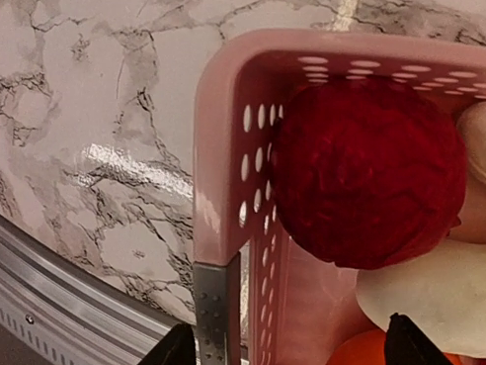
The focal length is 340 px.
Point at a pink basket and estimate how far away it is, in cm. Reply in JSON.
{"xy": [212, 150], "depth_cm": 8.9}
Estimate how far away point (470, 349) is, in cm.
12.0
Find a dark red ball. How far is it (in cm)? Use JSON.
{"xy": [370, 170], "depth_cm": 9.2}
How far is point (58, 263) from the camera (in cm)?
21.0
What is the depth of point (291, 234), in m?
0.115
